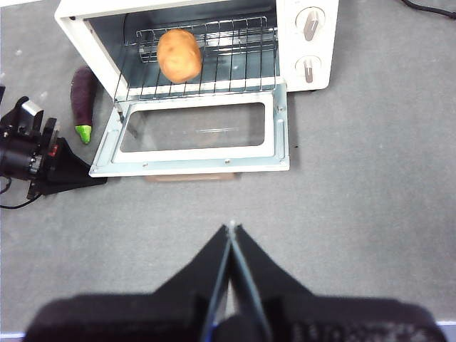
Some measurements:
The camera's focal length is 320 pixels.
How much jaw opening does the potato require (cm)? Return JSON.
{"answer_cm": 6.4}
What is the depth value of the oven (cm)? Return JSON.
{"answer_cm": 43.4}
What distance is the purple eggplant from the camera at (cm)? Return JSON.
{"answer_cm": 57.0}
